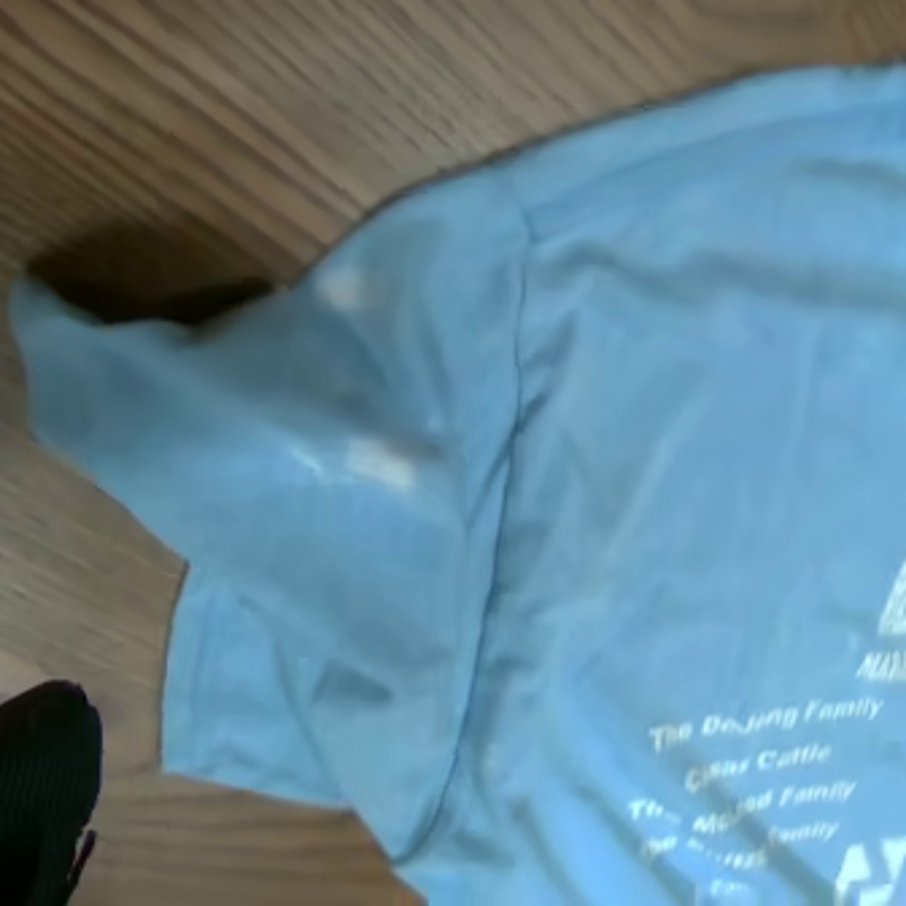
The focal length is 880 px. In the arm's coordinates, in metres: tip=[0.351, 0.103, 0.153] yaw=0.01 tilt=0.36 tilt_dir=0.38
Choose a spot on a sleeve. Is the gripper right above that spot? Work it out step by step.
Sleeve: pixel (289, 432)
Spot straight below the gripper: (323, 369)
Gap right in the image: about -0.010 m
Gap up in the image: about -0.017 m
Image right, in the arm's axes = (cos(yaw), sin(yaw)) = (cos(0.01), sin(0.01)) = (1.000, 0.010)
Image up, in the arm's axes = (-sin(yaw), cos(yaw)) = (-0.010, 1.000)
Move = gap right * image right + gap up * image up = -0.010 * (1.000, 0.010) + (-0.017) * (-0.010, 1.000) = (-0.010, -0.017) m
Target = tip + move = (0.351, 0.103) + (-0.010, -0.017) = (0.341, 0.086) m
Length of the move = sqrt((-0.010)^2 + (-0.017)^2) = 0.01972 m
Lined up (within 0.02 m)? 0.01972 < 0.02, so yes
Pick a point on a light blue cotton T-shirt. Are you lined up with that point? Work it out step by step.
Light blue cotton T-shirt: pixel (794, 421)
Spot straight below the gripper: (323, 369)
Gap right in the image: about 0.158 m
Gap up in the image: about -0.033 m
Image right, in the arm's axes = (cos(yaw), sin(yaw)) = (cos(0.01), sin(0.01)) = (1.000, 0.010)
Image up, in the arm's axes = (-sin(yaw), cos(yaw)) = (-0.010, 1.000)
Move = gap right * image right + gap up * image up = 0.158 * (1.000, 0.010) + (-0.033) * (-0.010, 1.000) = (0.158, -0.031) m
Target = tip + move = (0.351, 0.103) + (0.158, -0.031) = (0.509, 0.072) m
Length of the move = sqrt(0.158^2 + (-0.031)^2) = 0.161 m
Lined up (within 0.02 m)? 0.161 >= 0.02, so no
